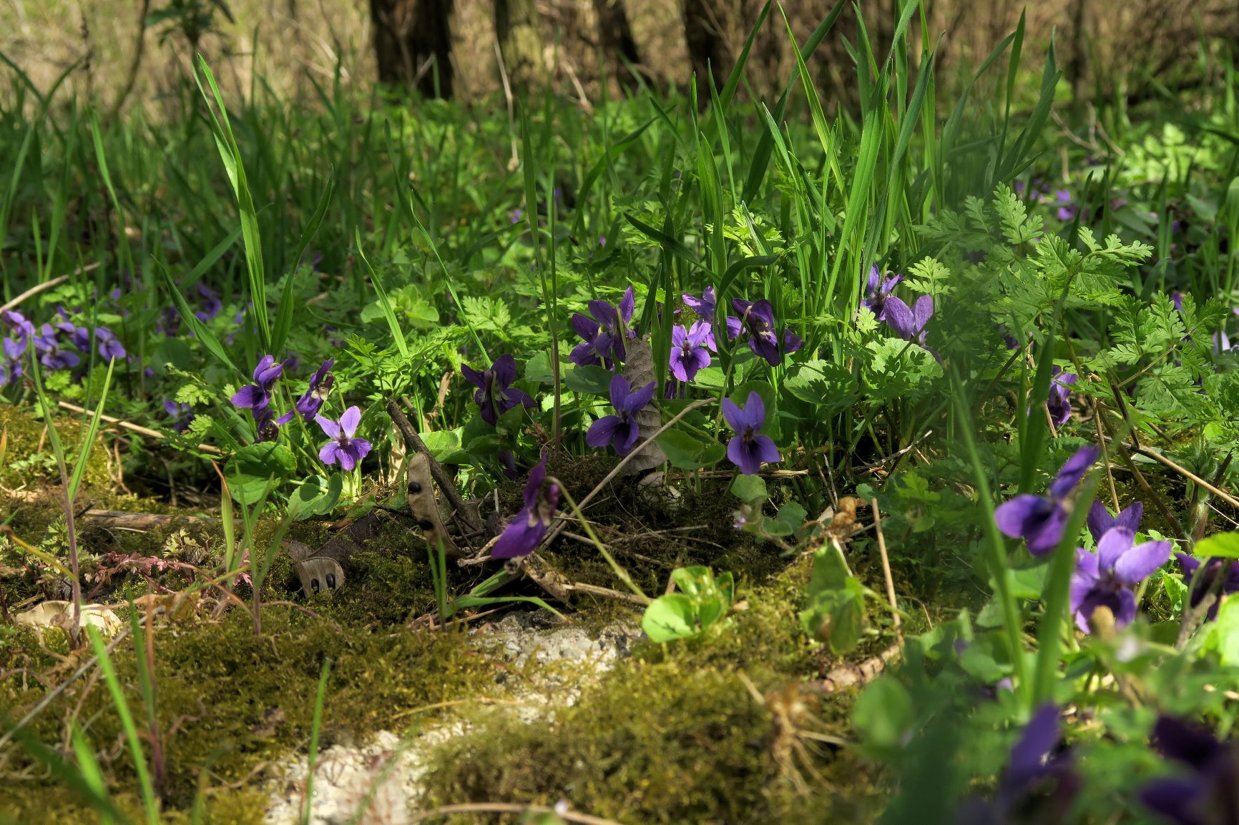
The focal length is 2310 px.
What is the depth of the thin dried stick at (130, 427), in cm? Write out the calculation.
Edges: (57, 404), (221, 453)
Actual span ≈ 5.3 cm
Span in the image = sqrt((221 - 57)^2 + (453 - 404)^2) = 171 px
Depth = focal length * actual span / span in the image = 2310 * 5.3 / 171 = 71.6 cm
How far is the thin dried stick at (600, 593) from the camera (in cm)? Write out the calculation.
Edges: (563, 584), (648, 602)
Actual span ≈ 2.1 cm
Span in the image = sqrt((648 - 563)^2 + (602 - 584)^2) = 87 px
Depth = focal length * actual span / span in the image = 2310 * 2.1 / 87 = 55.8 cm
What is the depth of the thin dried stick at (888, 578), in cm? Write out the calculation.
Edges: (873, 496), (901, 644)
Actual span ≈ 3.6 cm
Span in the image = sqrt((901 - 873)^2 + (644 - 496)^2) = 151 px
Depth = focal length * actual span / span in the image = 2310 * 3.6 / 151 = 55.1 cm
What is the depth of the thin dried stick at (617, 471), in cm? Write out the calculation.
Edges: (544, 543), (711, 397)
Actual span ≈ 5.6 cm
Span in the image = sqrt((711 - 544)^2 + (543 - 397)^2) = 222 px
Depth = focal length * actual span / span in the image = 2310 * 5.6 / 222 = 58.3 cm
